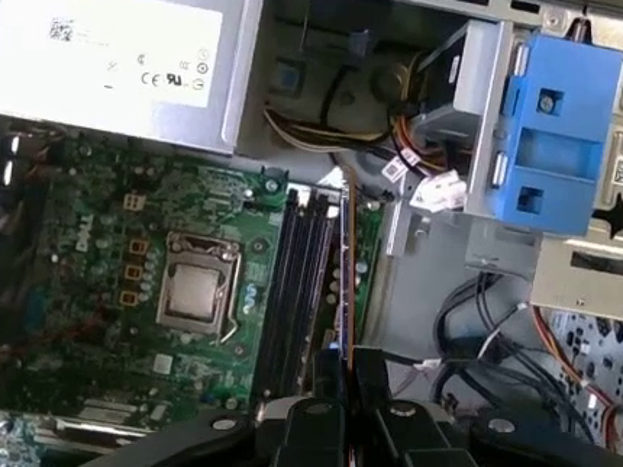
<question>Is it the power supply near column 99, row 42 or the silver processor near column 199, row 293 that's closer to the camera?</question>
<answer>The power supply</answer>
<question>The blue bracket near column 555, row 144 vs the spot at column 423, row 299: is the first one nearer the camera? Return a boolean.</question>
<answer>True</answer>
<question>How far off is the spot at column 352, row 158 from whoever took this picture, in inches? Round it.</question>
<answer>Approx. 16 inches</answer>
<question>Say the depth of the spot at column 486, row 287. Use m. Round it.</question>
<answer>Approx. 0.41 meters</answer>
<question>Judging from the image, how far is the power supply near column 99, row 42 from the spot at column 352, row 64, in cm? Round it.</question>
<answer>Approx. 20 centimeters</answer>
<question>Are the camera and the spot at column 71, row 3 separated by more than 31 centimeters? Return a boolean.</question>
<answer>False</answer>
